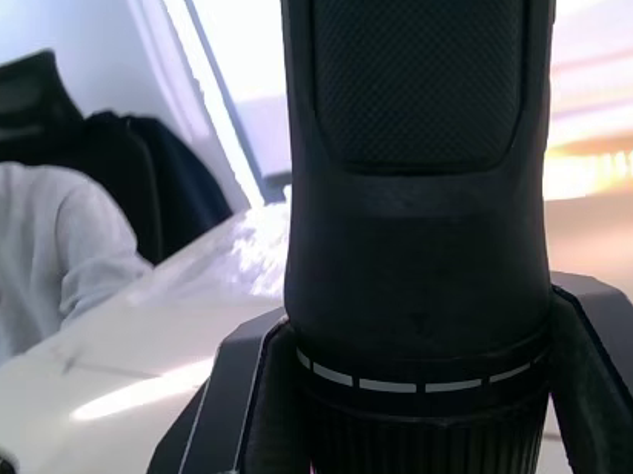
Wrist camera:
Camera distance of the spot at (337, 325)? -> 7.5cm
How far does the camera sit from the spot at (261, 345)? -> 8.0cm
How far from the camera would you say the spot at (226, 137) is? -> 113.9cm
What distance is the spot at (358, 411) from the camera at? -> 7.7cm
